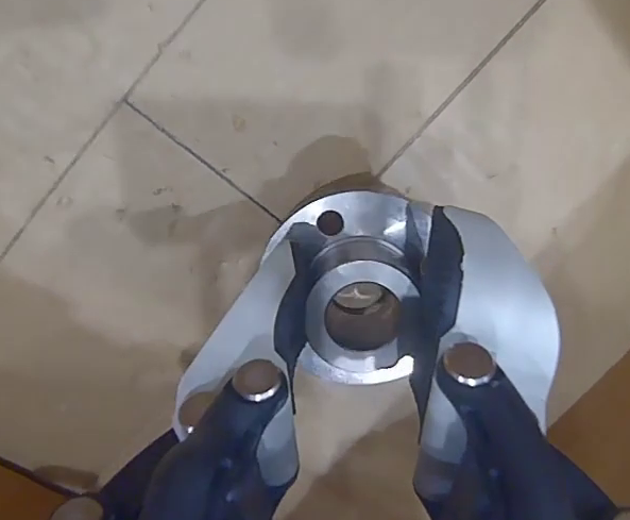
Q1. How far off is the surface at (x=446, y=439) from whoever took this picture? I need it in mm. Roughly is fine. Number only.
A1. 82

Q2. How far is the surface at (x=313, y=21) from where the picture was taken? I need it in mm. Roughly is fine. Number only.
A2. 125

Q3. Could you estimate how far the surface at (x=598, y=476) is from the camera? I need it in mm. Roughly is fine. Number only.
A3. 153

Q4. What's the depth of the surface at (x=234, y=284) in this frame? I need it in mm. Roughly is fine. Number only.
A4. 147

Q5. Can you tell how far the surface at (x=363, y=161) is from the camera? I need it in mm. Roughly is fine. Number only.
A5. 138

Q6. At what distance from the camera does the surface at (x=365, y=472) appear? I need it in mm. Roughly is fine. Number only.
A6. 176

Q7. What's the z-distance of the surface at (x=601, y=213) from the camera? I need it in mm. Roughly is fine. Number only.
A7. 149

